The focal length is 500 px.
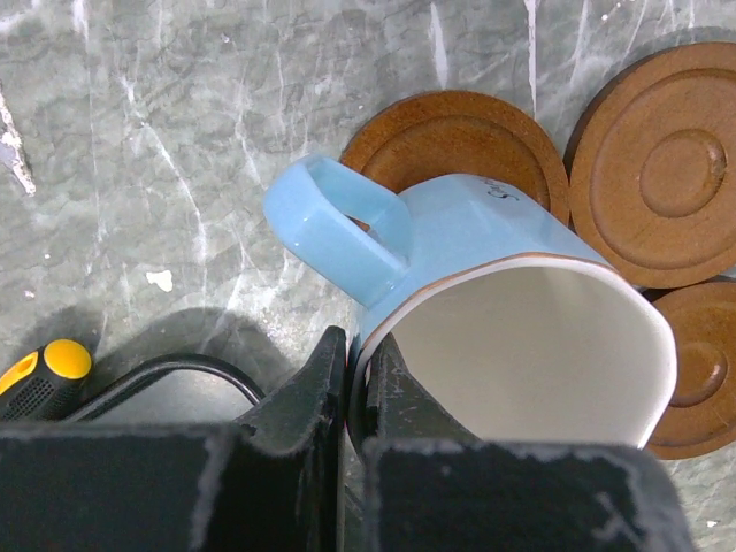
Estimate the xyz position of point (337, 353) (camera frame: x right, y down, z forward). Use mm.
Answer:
(-7, 18, 117)

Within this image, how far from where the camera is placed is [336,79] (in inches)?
8.28

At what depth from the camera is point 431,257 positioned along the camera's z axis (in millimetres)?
126

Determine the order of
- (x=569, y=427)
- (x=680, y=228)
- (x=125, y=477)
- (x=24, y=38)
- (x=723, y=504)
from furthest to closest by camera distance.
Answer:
(x=723, y=504)
(x=680, y=228)
(x=24, y=38)
(x=569, y=427)
(x=125, y=477)

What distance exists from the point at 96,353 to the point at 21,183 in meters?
0.087

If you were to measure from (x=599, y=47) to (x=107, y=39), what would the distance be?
0.670 ft

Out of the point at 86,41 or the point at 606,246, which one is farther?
the point at 606,246

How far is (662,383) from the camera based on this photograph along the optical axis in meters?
0.132

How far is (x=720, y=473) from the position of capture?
0.294 m

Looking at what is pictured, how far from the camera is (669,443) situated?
0.891ft

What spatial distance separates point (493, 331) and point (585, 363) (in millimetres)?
34

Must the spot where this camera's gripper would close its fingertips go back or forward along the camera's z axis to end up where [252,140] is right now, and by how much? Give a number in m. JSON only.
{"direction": "forward", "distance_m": 0.069}

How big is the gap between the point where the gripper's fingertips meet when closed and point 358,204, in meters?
0.043

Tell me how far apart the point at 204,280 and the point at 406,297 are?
0.504 feet

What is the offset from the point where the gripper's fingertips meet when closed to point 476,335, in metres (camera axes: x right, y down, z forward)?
(0.040, 0.003, 0.030)

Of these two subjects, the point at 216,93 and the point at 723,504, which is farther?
the point at 723,504

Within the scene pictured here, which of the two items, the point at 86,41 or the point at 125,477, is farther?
the point at 86,41

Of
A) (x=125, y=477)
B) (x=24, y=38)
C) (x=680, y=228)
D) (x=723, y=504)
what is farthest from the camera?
(x=723, y=504)

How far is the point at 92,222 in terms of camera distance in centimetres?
23.0

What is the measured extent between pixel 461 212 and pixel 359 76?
9.5 centimetres

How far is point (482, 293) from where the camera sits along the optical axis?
179mm

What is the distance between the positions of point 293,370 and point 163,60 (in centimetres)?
15.5

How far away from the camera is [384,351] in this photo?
0.386 feet

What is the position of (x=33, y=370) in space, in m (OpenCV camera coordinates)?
(-0.149, 0.042, 0.225)

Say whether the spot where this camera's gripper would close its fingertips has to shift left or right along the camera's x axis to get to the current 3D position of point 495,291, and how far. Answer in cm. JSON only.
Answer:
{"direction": "right", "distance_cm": 4.6}

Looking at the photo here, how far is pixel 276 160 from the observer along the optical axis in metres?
0.222

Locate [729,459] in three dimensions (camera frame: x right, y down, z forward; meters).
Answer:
(0.220, 0.112, 0.290)
